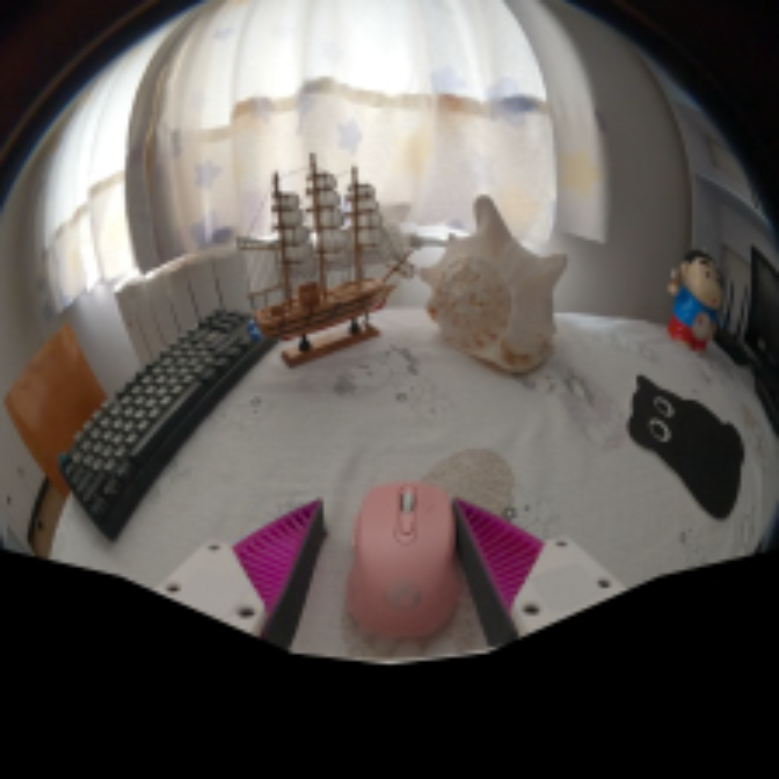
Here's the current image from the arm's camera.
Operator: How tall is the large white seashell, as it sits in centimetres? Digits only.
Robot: 16.0
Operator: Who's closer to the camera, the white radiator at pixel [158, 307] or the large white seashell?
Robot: large white seashell
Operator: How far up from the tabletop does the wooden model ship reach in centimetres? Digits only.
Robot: 20.2
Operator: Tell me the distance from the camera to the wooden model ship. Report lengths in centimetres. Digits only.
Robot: 32.3
